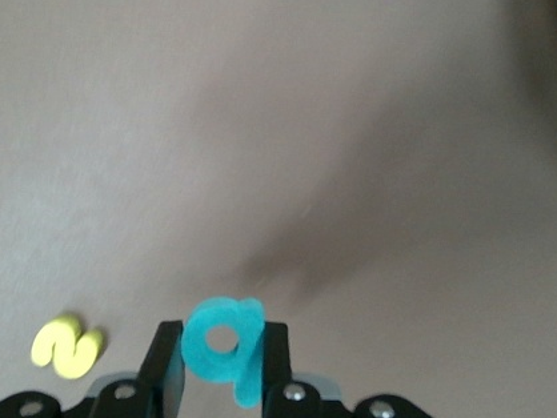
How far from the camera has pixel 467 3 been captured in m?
0.200

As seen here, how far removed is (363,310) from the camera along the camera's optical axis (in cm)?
21.9

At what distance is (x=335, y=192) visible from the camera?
0.211 m

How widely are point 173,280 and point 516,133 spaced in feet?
0.497

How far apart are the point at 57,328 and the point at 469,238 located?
171 mm

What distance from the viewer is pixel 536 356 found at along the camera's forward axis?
0.226m

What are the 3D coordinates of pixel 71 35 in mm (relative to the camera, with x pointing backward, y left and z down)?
(-195, 82, -69)

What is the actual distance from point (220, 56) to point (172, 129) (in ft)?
0.114

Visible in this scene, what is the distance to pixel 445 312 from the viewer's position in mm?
221

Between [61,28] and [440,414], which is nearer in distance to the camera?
[61,28]

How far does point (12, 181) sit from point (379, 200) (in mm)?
149

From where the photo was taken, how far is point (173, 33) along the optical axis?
197 mm

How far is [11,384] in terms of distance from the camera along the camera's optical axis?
21.8 cm

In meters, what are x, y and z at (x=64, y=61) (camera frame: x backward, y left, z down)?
(-0.197, 0.085, -0.058)

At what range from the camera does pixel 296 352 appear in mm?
221

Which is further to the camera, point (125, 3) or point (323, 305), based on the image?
point (323, 305)

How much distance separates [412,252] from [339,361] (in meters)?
0.055

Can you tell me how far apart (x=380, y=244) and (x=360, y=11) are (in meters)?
0.094

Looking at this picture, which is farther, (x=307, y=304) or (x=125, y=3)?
(x=307, y=304)

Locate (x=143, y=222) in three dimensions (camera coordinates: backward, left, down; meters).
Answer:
(-0.209, 0.055, 0.006)

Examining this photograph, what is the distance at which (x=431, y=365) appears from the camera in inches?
8.85
